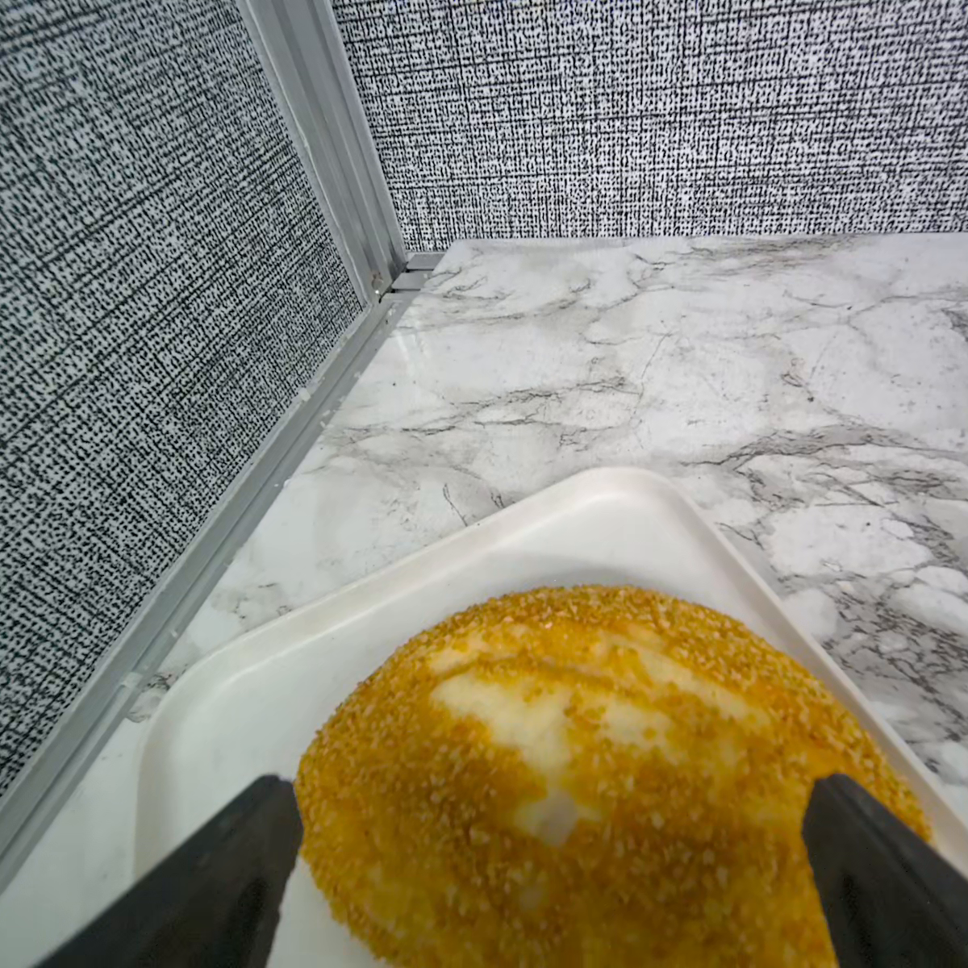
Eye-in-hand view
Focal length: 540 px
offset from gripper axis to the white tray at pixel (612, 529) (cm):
right 3.1, down 2.8
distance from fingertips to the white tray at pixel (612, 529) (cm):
14.2
